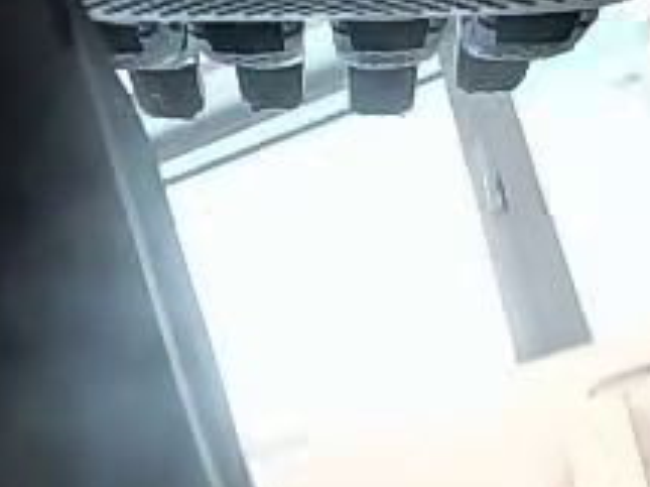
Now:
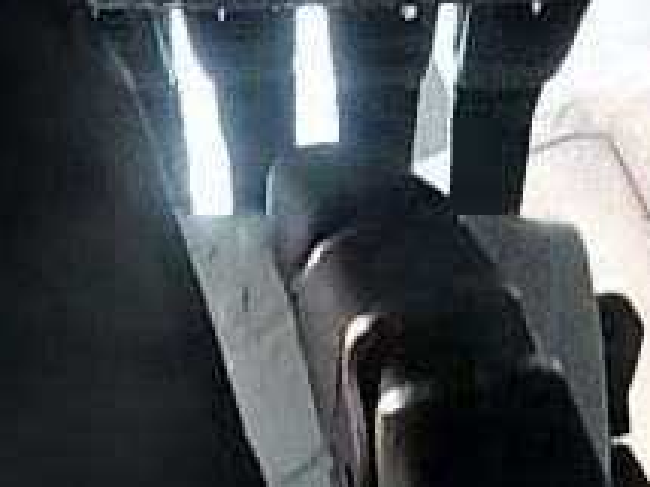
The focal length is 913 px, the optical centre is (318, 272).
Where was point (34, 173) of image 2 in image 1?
on the gripper
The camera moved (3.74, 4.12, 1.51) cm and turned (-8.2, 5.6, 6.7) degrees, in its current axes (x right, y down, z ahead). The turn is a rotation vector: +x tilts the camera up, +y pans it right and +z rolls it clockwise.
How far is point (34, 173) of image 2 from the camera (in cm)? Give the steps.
Match in image 1: it moves with the camera, so can't triangulate
Depth by eye: about 5.5 cm
